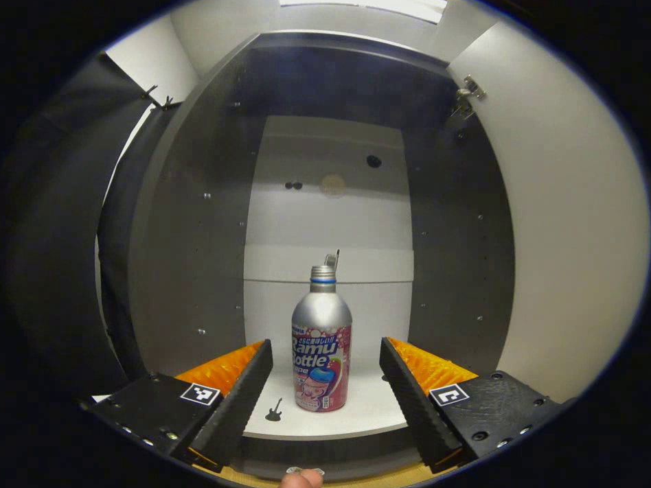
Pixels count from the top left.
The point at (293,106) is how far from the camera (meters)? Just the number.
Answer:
0.404
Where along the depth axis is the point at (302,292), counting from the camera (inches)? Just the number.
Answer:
14.6
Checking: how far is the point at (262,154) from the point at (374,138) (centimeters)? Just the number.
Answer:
25.9
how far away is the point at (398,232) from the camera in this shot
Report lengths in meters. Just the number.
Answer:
0.419
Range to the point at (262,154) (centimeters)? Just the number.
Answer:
40.8
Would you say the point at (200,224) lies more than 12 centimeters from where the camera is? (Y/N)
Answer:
Y
